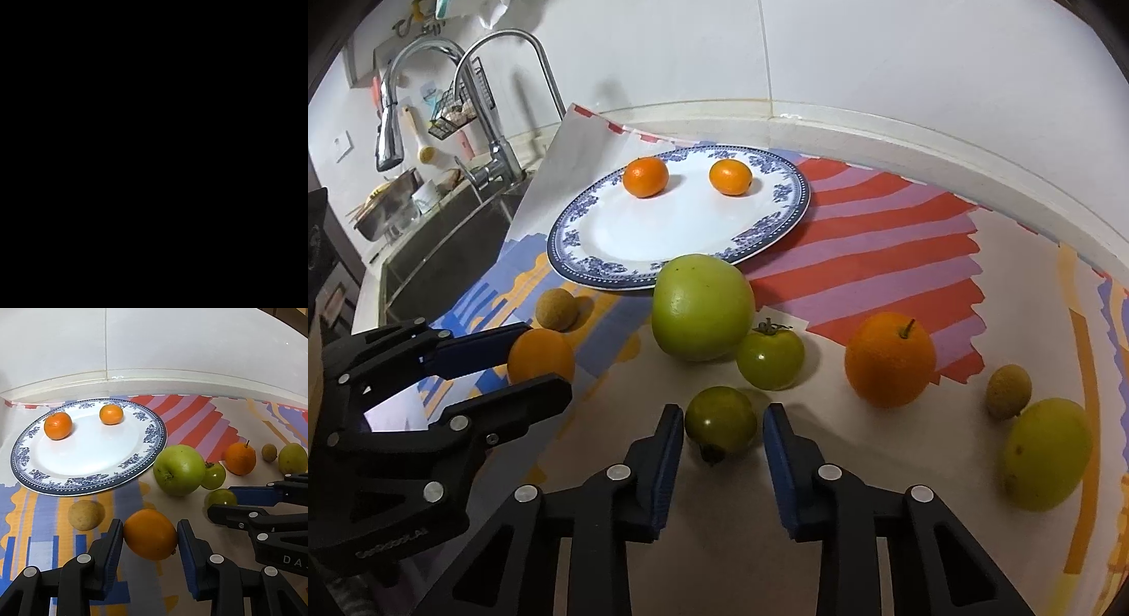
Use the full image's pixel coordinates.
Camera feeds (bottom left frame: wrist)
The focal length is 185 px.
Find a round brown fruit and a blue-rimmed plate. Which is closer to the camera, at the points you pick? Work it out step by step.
Round brown fruit: at (84, 515), depth ≈ 14.4 cm
Blue-rimmed plate: at (89, 484), depth ≈ 17.5 cm
Compare the depths: 14.4 < 17.5
Closer to the camera: round brown fruit
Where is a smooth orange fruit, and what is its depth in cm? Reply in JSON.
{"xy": [151, 534], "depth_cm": 10.5}
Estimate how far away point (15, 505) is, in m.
0.162
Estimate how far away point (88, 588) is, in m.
0.062
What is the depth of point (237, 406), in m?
0.348
